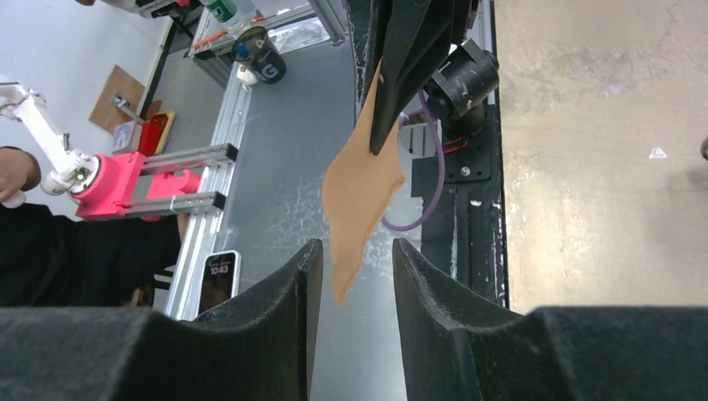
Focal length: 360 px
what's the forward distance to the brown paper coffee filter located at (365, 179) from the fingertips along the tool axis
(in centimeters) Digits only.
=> 5.5
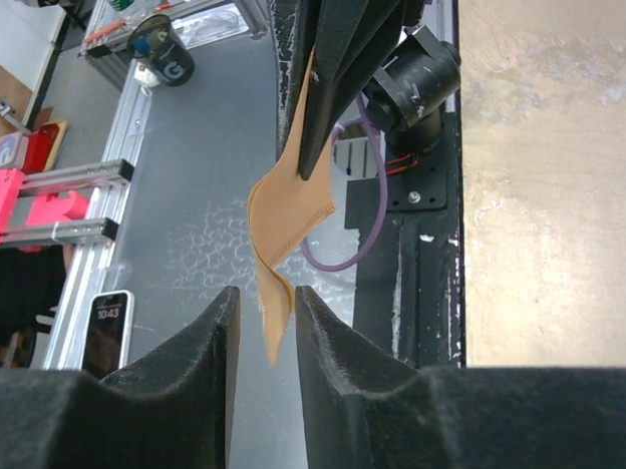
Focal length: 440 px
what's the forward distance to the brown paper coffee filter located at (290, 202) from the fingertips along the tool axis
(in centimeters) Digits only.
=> 4.2
